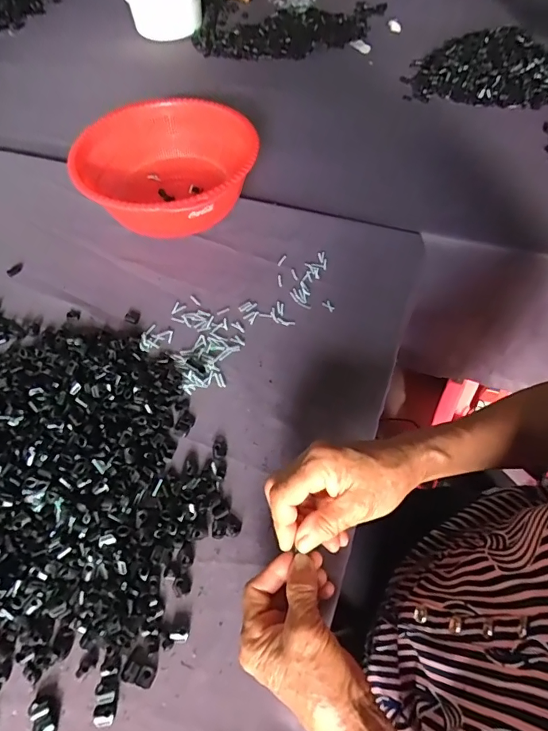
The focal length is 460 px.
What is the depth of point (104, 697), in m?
0.33
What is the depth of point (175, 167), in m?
0.56
